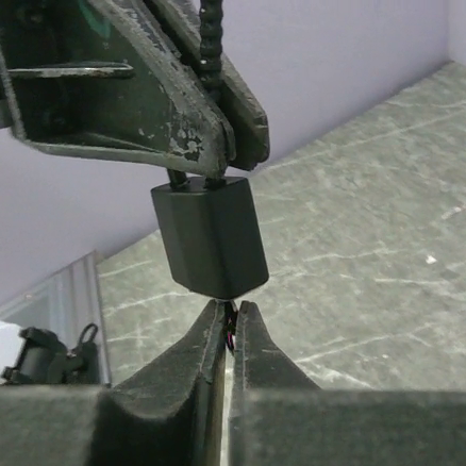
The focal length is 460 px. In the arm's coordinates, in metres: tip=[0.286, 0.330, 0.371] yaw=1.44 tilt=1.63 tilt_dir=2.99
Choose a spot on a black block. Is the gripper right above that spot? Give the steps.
Black block: pixel (206, 217)
Spot straight below the gripper: (233, 311)
Offset right in the picture ≈ 0.009 m (measured parallel to the ground, though from here the point appears left of the landing spot)
Offset up in the picture ≈ 0.000 m
Picture right, in the arm's axes = (cos(yaw), sin(yaw)) = (cos(1.44), sin(1.44)) = (0.130, 0.991)
Picture up, in the arm's axes = (-sin(yaw), cos(yaw)) = (-0.991, 0.130)
Move = offset right · picture right + offset up · picture up = 0.009 · (0.130, 0.991) + 0.000 · (-0.991, 0.130) = (0.001, 0.009) m
Goal = tip + move = (0.286, 0.330) + (0.001, 0.009) = (0.287, 0.339) m
Length of the move = √(0.001² + 0.009²) = 0.009 m
Lined up (within 0.02 m)? 0.009 < 0.02, so yes
